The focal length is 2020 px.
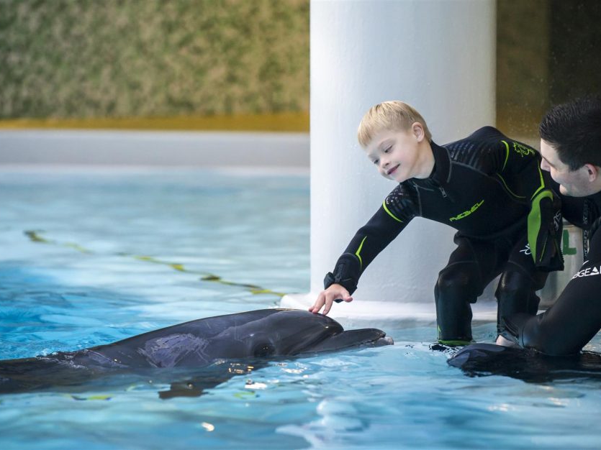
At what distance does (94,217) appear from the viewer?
1914 cm

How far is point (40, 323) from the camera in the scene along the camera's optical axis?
1017 cm

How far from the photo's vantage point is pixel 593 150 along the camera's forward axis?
671 cm

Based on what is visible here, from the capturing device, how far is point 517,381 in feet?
22.8

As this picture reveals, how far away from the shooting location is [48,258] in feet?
47.5

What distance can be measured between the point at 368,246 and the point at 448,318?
456 mm

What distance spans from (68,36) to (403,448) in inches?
1027

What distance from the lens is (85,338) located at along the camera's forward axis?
9.31 m

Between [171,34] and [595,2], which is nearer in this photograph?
[595,2]

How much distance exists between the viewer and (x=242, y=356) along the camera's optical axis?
23.9ft

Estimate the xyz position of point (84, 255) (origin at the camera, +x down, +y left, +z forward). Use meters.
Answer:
(0.22, 1.57, 14.71)

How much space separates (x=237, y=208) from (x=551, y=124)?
44.3ft

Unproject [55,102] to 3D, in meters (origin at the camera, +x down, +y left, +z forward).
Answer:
(-1.91, 3.81, 31.46)

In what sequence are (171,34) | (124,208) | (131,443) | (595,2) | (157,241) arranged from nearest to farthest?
(131,443) → (595,2) → (157,241) → (124,208) → (171,34)

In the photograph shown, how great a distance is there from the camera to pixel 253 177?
85.3 ft

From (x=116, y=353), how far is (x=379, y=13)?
2730 millimetres

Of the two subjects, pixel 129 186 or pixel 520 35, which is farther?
pixel 129 186

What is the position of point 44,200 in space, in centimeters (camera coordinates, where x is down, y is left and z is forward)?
(-26, 274, 2158)

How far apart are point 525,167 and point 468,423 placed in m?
2.01

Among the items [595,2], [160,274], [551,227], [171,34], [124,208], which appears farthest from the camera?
[171,34]

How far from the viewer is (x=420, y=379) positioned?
731 cm

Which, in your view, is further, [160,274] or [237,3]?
[237,3]

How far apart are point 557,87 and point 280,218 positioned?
8.89m
